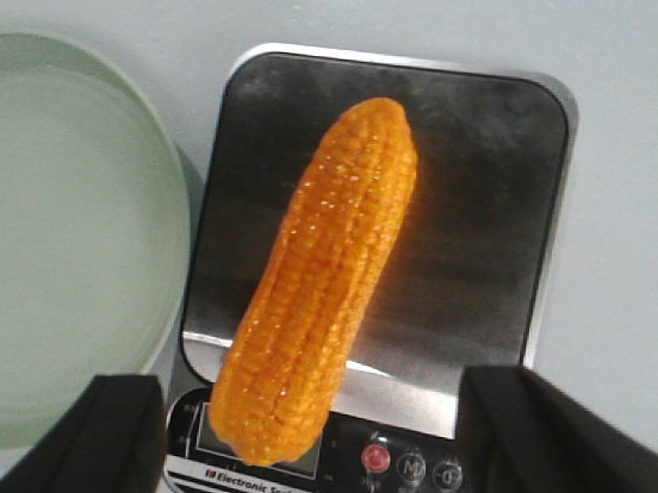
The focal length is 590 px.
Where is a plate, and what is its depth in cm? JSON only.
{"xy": [55, 205], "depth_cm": 29.7}
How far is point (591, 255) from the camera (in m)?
0.253
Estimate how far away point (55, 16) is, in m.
0.304
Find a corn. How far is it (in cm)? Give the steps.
Position in the image: (274, 389)
Opposite edges: (247, 462), (389, 98)
Span in the image = sqrt((389 - 247)^2 + (462 - 98)^2) = 391 px
True span ≈ 13.8 cm
Distance from the camera = focal length * true span / span in the image = 590 * 13.8 / 391 = 20.8 cm
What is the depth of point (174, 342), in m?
0.280
